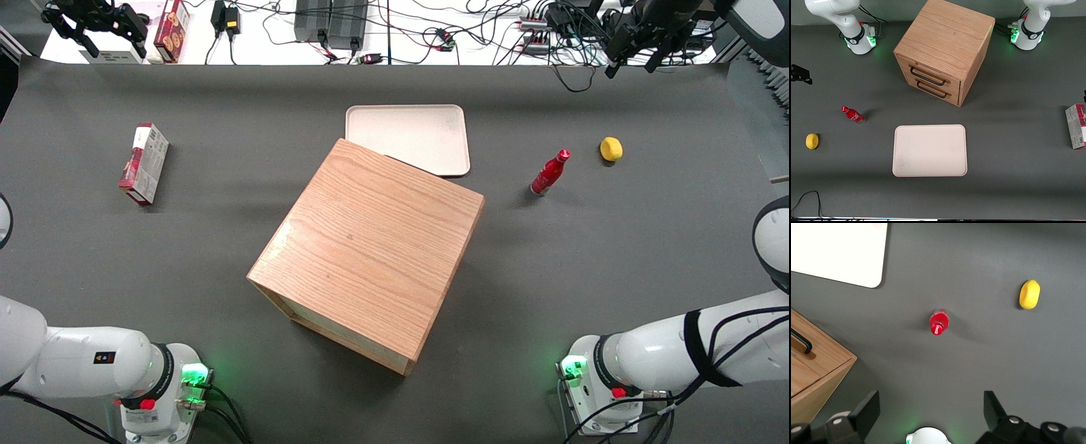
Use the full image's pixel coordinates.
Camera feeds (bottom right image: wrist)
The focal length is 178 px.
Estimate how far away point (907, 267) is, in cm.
55.0
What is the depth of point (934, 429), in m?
0.70
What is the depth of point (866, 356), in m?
0.64
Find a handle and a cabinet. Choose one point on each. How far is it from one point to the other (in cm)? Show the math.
Handle: pixel (807, 344), depth ≈ 49.2 cm
Cabinet: pixel (818, 366), depth ≈ 49.9 cm
Difference in the image plane ≈ 6.7 cm
Depth difference = 49.9 − 49.2 = 0.7 cm
Straight-line distance = √(difference in the image plane² + depth difference²) = √(6.7² + 0.7²) = 6.7 cm
